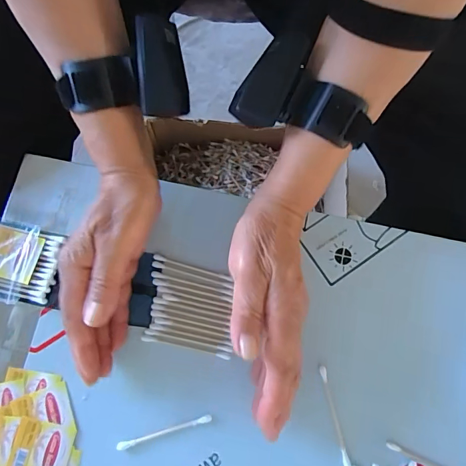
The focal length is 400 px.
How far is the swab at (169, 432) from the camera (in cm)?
30.5
